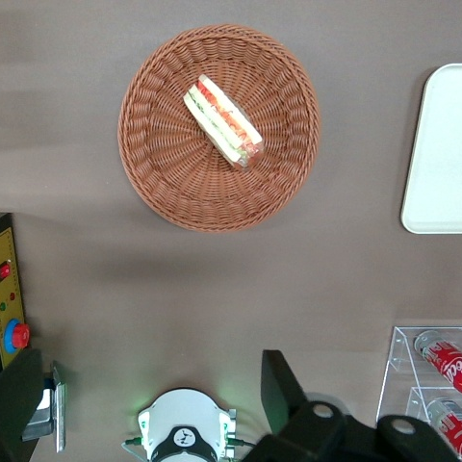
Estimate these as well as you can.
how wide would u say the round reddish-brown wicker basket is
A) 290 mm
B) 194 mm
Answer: A) 290 mm
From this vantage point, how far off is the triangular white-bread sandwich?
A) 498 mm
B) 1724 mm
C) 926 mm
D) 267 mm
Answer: A) 498 mm
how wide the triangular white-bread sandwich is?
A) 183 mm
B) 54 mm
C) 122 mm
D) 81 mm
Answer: B) 54 mm
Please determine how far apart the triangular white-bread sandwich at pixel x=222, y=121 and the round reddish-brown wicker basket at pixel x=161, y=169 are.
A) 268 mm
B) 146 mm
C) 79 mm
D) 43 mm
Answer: B) 146 mm
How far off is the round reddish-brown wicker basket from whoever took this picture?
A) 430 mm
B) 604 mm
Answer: B) 604 mm
